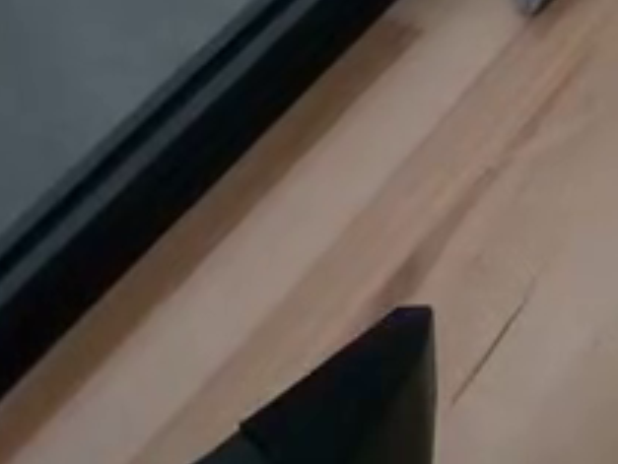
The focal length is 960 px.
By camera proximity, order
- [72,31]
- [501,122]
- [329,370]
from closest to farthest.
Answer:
1. [329,370]
2. [501,122]
3. [72,31]

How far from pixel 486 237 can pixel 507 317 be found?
21mm

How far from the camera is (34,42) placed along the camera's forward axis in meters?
1.888

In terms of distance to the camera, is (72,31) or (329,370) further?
(72,31)

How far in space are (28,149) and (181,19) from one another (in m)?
0.345

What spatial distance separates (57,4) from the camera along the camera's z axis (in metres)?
1.936

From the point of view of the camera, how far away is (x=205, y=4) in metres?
1.765

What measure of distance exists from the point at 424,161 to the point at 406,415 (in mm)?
152

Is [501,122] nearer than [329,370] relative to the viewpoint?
No

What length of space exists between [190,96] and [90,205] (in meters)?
0.038

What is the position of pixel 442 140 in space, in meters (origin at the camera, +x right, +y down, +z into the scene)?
(0.033, -0.023, 0.233)

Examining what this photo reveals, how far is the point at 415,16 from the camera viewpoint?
0.863ft

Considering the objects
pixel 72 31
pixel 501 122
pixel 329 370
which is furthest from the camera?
pixel 72 31

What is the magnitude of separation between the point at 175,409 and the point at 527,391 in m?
0.078

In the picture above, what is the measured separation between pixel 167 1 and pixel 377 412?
1807mm

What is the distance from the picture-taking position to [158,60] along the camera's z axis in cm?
172.0

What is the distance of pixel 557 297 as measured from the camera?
196mm

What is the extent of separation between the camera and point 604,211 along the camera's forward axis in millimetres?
203

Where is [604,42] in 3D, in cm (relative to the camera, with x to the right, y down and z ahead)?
(7.4, -4.8, 23.1)

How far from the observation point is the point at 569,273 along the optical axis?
19.8cm

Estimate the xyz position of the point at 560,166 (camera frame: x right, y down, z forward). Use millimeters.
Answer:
(58, -15, 215)

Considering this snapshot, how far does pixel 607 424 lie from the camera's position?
0.176 m
